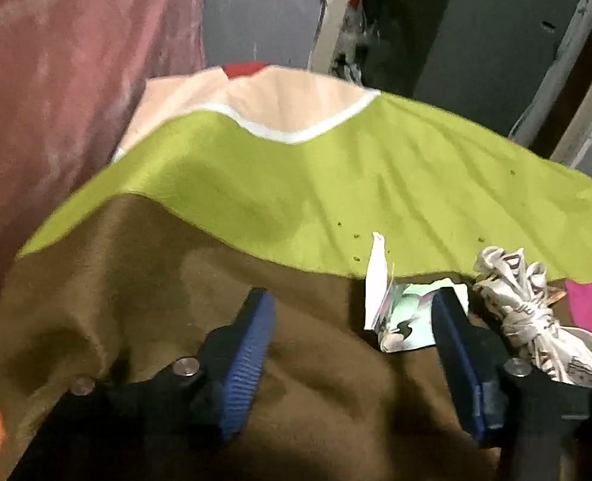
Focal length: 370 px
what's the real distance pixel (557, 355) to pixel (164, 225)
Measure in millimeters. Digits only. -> 161
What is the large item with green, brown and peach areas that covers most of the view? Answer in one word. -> Cloth
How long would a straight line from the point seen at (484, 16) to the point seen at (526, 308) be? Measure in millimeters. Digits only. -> 1055
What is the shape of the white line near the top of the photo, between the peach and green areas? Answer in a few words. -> A curved, wavy band
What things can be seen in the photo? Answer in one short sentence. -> A gripper's two fingers, a large multicolored cloth, a small shiny pale green item, and a twisted whitish bundle with dark markings are in view.
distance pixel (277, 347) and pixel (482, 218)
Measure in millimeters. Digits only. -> 159
